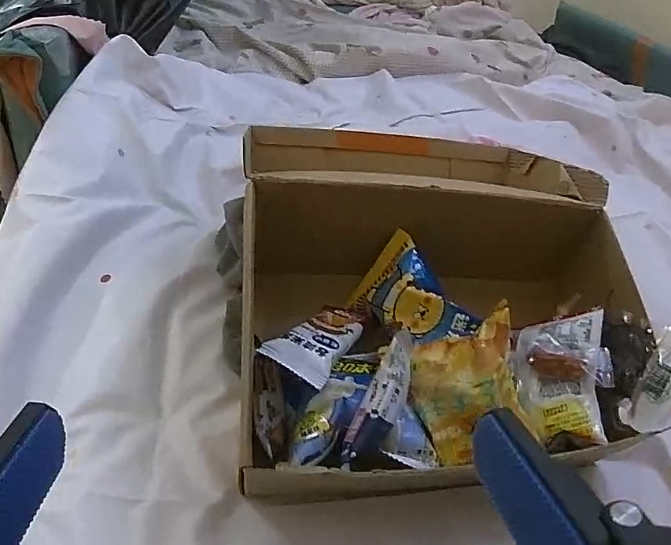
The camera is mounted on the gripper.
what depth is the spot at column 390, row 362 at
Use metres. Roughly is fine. 0.27
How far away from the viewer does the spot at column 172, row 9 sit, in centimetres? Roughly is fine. 71
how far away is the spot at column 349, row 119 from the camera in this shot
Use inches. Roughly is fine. 31
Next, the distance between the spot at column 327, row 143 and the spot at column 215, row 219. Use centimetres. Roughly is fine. 14
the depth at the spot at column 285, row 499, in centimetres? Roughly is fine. 28
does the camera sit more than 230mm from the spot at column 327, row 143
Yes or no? yes
